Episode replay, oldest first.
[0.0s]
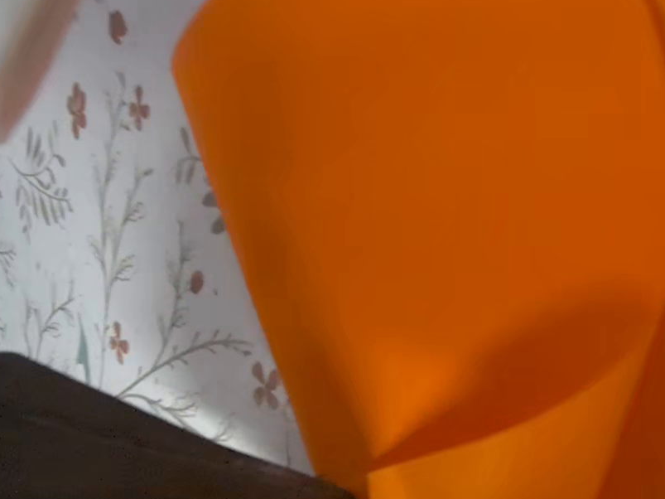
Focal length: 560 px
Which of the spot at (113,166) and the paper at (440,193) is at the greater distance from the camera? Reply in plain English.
Given the spot at (113,166) and the paper at (440,193), the farther one from the lens is the spot at (113,166).
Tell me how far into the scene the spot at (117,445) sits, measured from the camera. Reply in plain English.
In this image, the depth of the spot at (117,445) is roughly 9.3 cm.
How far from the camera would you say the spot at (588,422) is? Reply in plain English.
The camera's distance to the spot at (588,422) comes out to 8.1 cm.
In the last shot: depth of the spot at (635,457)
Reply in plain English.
The spot at (635,457) sits 7.7 cm from the camera.
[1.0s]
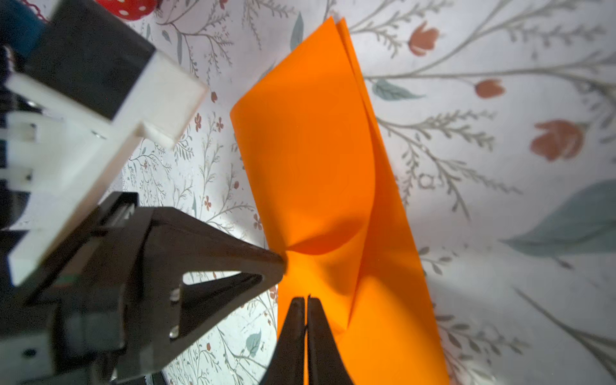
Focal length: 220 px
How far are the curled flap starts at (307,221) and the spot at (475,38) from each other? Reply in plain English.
The estimated distance from the spot at (475,38) to the curled flap starts at (307,221) is 10.7 cm.
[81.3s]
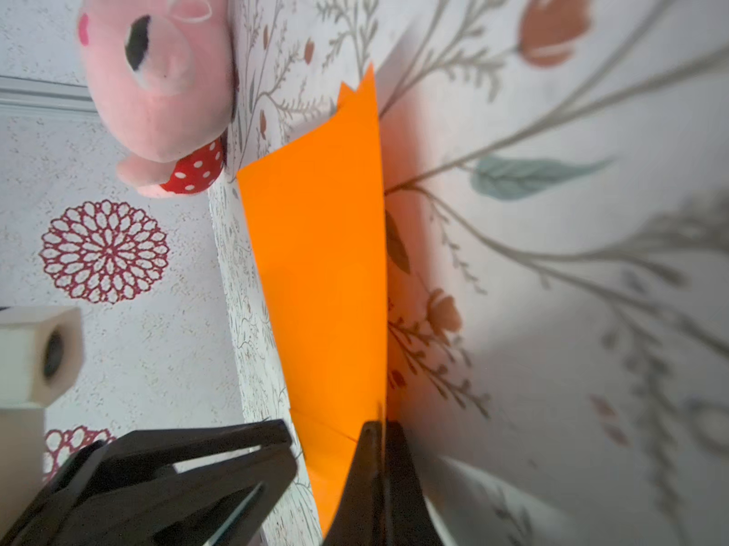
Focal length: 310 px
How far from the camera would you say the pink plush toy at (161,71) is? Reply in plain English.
The pink plush toy at (161,71) lies at roughly 17.7 cm from the camera.
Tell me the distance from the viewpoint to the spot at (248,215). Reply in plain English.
The spot at (248,215) is at a depth of 16.2 cm.
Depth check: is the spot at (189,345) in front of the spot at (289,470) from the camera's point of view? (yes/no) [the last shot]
No.
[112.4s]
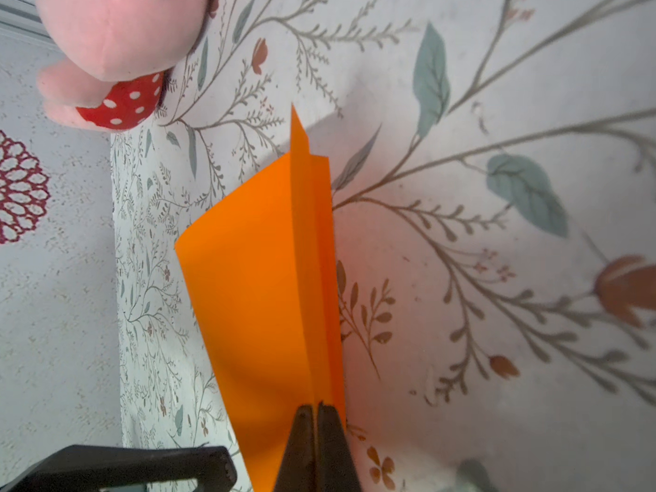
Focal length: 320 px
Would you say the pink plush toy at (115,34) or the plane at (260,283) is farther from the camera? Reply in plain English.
Between the pink plush toy at (115,34) and the plane at (260,283), the object deeper in the scene is the pink plush toy.
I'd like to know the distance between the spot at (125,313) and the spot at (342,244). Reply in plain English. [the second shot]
The direct distance between the spot at (125,313) and the spot at (342,244) works out to 9.2 cm.
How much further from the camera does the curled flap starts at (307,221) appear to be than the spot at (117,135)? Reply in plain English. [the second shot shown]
Seen from the camera, the curled flap starts at (307,221) lie further off than the spot at (117,135) by about 5.4 cm.
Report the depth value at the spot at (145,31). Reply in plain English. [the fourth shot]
The spot at (145,31) is at a depth of 16.8 cm.
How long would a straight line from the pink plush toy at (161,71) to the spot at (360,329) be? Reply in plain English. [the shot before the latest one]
The direct distance between the pink plush toy at (161,71) and the spot at (360,329) works out to 18.3 cm.
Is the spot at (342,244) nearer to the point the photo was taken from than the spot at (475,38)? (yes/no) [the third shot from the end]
No.
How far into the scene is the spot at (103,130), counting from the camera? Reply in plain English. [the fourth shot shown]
The spot at (103,130) has a depth from the camera of 26.1 cm.
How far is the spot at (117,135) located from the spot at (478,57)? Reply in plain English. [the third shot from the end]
Straight-line distance, the spot at (117,135) to the spot at (478,57): 13.2 cm.
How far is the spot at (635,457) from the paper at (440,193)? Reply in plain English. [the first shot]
The segment joining the spot at (635,457) and the paper at (440,193) has a length of 5.1 cm.
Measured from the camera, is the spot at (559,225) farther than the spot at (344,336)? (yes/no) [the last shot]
No.
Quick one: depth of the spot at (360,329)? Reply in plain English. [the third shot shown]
The range from the camera to the spot at (360,329) is 10.2 cm.
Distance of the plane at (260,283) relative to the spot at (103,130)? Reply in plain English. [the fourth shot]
The distance separating the spot at (103,130) and the plane at (260,283) is roughly 24.6 cm.
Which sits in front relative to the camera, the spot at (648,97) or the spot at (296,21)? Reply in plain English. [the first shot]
Looking at the spot at (648,97) and the spot at (296,21), what sits nearer the lens is the spot at (648,97).
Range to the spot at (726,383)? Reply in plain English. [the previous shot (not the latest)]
From where the picture was taken, the spot at (726,383) is about 3.2 cm away.
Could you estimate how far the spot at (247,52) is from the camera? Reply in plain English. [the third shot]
The depth of the spot at (247,52) is 19.3 cm.
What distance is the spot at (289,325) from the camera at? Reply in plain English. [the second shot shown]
The camera depth at the spot at (289,325) is 7.5 cm.
